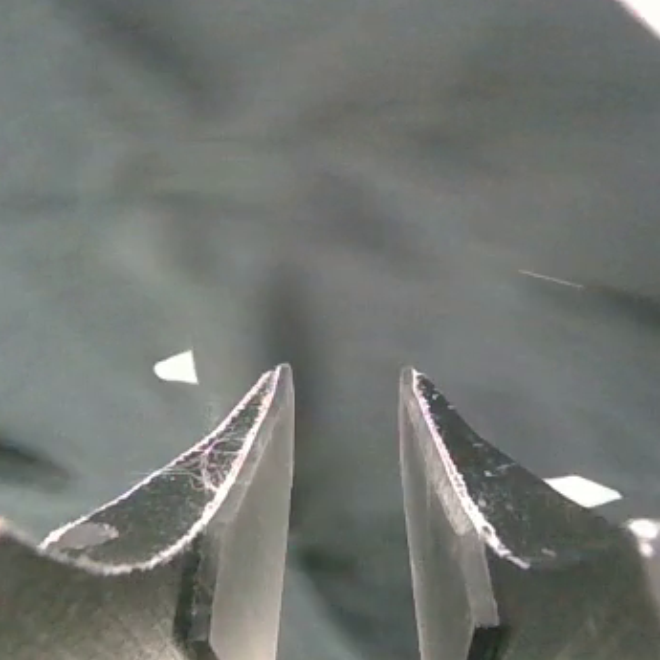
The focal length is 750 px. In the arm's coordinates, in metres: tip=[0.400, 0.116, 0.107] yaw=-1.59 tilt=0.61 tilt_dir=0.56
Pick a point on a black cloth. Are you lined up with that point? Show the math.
Black cloth: at (113, 98)
Spot straight below the gripper: (458, 249)
Offset right in the image ≈ -0.125 m
Offset up in the image ≈ 0.043 m
Image right, in the arm's axes = (cos(yaw), sin(yaw)) = (cos(-1.59), sin(-1.59)) = (-0.019, -1.000)
Image up, in the arm's axes = (-sin(yaw), cos(yaw)) = (1.000, -0.019)
Move = offset right × image right + offset up × image up = -0.125 × (-0.019, -1.000) + 0.043 × (1.000, -0.019) = (0.045, 0.124) m
Goal = tip + move = (0.400, 0.116) + (0.045, 0.124) = (0.445, 0.240) m
Length of the move = √(0.045² + 0.124²) = 0.132 m
Lined up (within 0.02 m)? 0.132 ≥ 0.02, so no
